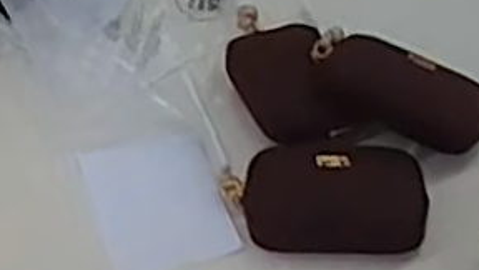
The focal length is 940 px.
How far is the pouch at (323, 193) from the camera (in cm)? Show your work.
Opposite edges: (241, 198), (429, 201)
Physical size ~ 12.4 cm
Apparent size = sqrt((429 - 241)**2 + (201 - 198)**2) = 188 px
Distance from the camera = focal length * physical size / apparent size = 940 * 12.4 / 188 = 62.0 cm
